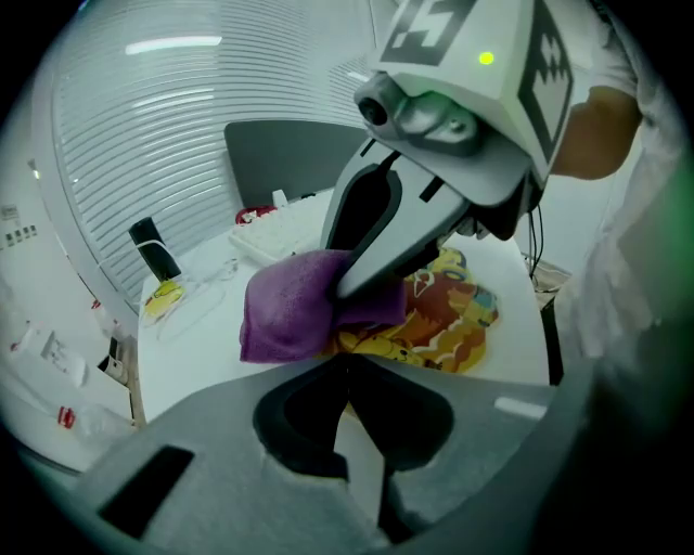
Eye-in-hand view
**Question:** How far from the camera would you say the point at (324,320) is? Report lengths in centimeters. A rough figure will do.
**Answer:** 11 centimeters

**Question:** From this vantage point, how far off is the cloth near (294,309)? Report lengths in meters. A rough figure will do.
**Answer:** 0.10 meters

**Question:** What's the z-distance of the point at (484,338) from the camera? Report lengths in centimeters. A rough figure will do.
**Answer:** 11 centimeters

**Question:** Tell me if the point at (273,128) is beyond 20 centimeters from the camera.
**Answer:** Yep

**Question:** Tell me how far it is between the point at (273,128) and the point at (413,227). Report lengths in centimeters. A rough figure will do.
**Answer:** 49 centimeters

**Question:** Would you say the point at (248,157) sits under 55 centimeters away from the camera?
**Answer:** Yep

